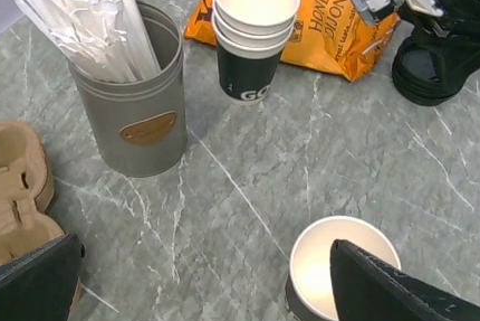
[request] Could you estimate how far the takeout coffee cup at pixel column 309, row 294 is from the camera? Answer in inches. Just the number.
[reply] 13.6
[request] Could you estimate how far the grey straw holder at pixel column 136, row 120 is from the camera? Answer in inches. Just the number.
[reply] 16.0
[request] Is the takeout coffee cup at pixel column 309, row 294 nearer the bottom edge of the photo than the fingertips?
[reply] yes
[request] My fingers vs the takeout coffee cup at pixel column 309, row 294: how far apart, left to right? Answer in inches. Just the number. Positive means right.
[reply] +3.0
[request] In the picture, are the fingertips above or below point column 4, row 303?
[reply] above
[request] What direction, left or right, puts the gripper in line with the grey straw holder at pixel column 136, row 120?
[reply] left
